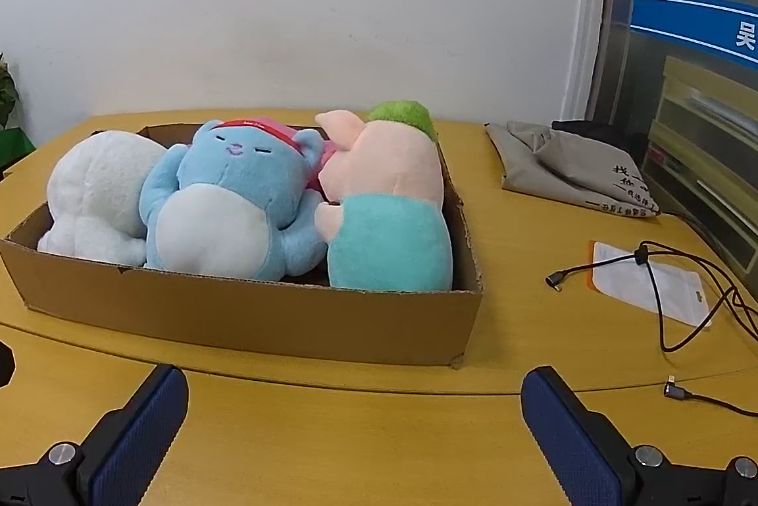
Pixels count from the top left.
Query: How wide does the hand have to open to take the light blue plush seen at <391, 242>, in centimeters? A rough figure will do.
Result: 9 centimeters
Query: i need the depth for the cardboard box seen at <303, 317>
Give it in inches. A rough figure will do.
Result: 11 inches
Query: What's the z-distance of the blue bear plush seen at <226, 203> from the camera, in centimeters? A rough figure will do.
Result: 31 centimeters
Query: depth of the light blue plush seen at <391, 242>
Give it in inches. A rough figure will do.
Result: 11 inches
